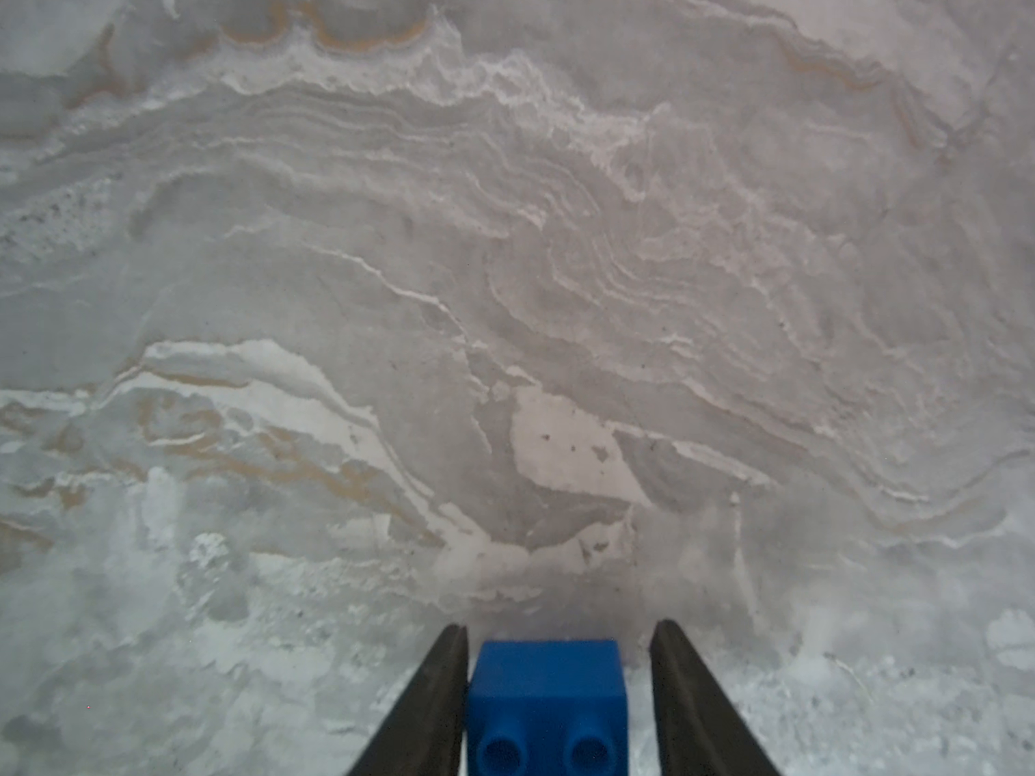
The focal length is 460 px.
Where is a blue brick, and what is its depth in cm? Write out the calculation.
Location: (547, 692)
Edge pixels: (466, 723), (626, 723)
Span in pixels = 626 - 466 = 160 px
Actual span ≈ 2.8 cm
Depth = focal length × actual span / span in pixels = 460 × 2.8 / 160 = 8.1 cm
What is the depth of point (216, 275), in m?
0.11
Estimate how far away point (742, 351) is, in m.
0.11
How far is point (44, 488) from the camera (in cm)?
11.2
